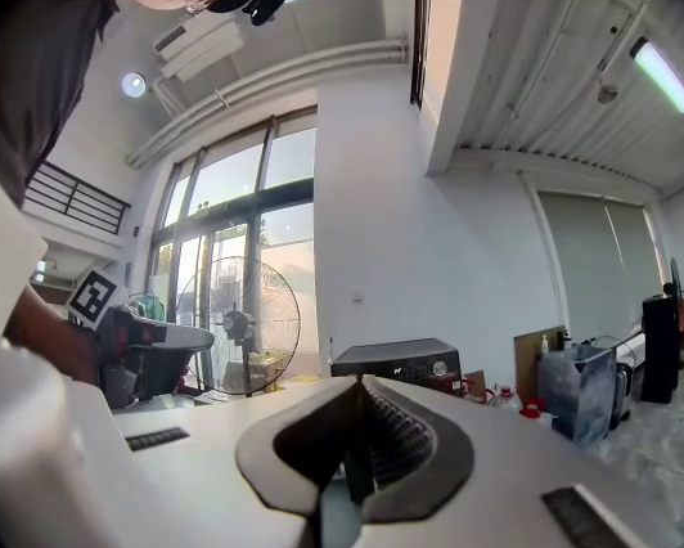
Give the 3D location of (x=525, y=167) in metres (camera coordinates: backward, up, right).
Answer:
(-1.495, 1.253, 2.019)

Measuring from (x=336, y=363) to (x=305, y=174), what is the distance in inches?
97.78

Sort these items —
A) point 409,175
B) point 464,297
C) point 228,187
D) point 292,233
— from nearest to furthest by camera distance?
point 464,297, point 409,175, point 292,233, point 228,187

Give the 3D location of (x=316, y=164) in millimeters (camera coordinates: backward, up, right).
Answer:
(-2088, 1255, -305)

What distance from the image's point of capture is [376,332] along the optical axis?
5.199ft

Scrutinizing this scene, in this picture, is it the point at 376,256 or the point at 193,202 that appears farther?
the point at 193,202

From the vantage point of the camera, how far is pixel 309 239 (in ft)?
7.563

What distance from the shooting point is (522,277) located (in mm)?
1384

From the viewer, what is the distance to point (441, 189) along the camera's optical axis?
1.723 m

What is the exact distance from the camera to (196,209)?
2.800 metres

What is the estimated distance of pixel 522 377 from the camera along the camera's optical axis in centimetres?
117.2

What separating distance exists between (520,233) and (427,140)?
129.2 centimetres

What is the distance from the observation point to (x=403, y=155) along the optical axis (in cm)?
189.4

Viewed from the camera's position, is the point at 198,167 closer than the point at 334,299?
No

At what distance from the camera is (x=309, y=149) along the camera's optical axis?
2.644 metres

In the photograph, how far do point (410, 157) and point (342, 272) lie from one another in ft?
4.766

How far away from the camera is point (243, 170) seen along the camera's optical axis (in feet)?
9.435

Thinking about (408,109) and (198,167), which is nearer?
(408,109)

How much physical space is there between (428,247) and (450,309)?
0.583 metres

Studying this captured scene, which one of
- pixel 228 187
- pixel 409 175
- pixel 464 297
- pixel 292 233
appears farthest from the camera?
pixel 228 187

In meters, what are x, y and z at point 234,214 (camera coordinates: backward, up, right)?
(-2.613, 0.859, -1.545)

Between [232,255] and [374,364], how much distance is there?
2.463 metres

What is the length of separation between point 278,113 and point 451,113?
321.3 centimetres
